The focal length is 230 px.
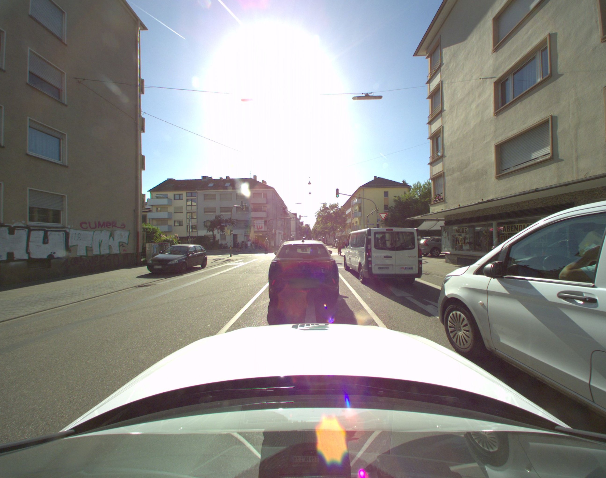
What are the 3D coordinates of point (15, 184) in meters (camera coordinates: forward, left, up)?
(8.46, 10.88, 1.95)

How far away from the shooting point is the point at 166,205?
47.7 meters

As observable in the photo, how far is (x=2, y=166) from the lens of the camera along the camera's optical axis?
8.10 m

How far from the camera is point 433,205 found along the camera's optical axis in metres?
15.0

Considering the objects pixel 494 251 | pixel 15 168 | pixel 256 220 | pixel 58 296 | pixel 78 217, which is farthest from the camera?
pixel 256 220

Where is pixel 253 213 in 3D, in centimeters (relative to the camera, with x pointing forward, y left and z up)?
(4589, 1091, 482)

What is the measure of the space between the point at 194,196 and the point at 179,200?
9.74 ft

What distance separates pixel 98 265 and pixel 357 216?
4177 centimetres

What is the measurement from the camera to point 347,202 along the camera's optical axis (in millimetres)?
63708

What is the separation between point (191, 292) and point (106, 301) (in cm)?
209

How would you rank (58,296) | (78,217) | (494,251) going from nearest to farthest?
(494,251) → (58,296) → (78,217)

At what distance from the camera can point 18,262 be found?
856 centimetres

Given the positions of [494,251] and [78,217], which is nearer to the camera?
[494,251]

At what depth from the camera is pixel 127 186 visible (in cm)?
1367

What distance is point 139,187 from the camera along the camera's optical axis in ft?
47.9

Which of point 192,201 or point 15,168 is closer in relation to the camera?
point 15,168

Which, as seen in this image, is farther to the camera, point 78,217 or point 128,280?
point 78,217

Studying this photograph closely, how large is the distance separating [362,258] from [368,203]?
135 ft

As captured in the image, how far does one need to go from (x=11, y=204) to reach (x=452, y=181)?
19.8 meters

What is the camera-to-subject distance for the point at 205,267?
14.0 m

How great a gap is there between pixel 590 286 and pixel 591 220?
484 mm

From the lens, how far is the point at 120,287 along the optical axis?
8.13 metres

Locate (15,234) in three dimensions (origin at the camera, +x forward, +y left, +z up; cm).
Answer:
(844, 1088, 12)
